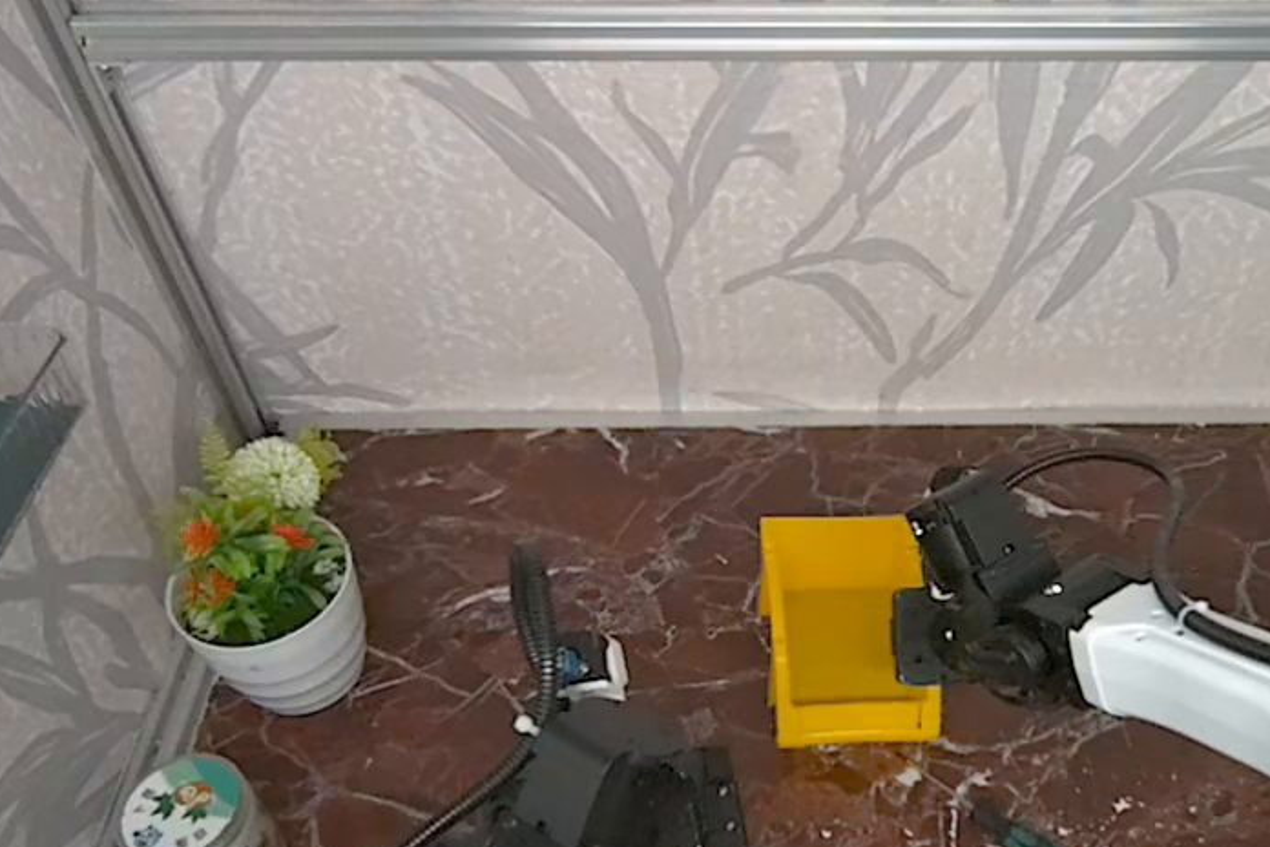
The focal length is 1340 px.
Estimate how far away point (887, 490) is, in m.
1.191
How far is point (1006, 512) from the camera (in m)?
0.796
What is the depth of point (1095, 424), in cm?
124.7
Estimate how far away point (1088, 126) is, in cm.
106.0
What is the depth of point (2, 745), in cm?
92.1
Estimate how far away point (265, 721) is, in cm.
103.2
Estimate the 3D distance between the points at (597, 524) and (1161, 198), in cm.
55.0
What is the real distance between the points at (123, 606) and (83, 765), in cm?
13.2
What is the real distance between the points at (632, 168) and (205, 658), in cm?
49.3
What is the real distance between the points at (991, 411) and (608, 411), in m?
0.362
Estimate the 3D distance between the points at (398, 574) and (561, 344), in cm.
25.2
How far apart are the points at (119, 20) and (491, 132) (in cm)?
26.1
